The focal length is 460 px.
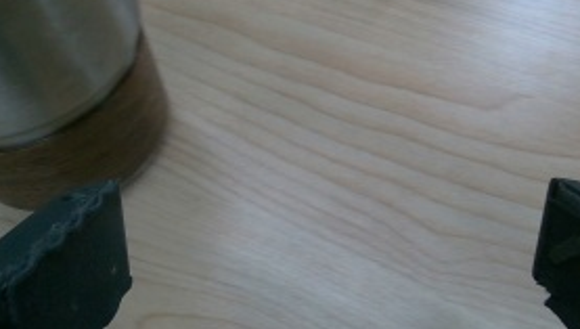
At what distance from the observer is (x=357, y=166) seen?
0.497 ft

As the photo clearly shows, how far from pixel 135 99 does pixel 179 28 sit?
0.073 metres

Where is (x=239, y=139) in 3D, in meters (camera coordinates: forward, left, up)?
(0.159, 0.018, 0.009)

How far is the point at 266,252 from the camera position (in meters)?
0.136

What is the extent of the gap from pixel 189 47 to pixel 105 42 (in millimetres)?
78

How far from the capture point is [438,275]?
0.429ft

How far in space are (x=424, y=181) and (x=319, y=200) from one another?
35mm

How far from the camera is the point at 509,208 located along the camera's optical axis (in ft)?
0.464

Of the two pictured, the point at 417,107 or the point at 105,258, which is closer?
the point at 105,258

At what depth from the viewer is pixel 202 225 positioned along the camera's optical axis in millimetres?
142

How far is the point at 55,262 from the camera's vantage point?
0.066 metres

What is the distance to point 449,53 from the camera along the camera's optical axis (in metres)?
0.178

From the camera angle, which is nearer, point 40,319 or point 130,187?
point 40,319

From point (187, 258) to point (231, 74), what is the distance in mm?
75

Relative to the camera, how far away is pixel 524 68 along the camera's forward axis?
173 mm

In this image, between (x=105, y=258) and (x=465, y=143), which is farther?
(x=465, y=143)

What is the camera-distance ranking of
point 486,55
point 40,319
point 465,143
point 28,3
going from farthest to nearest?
point 486,55
point 465,143
point 28,3
point 40,319

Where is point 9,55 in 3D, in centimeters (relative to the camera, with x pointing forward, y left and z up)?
(9.2, 5.7, 2.2)

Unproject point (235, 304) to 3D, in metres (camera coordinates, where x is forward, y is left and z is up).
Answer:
(0.128, 0.015, -0.040)

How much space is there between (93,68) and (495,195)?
4.82 inches

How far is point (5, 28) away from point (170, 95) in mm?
85

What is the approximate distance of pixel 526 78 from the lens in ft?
0.558

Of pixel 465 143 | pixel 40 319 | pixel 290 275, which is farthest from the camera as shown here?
pixel 465 143
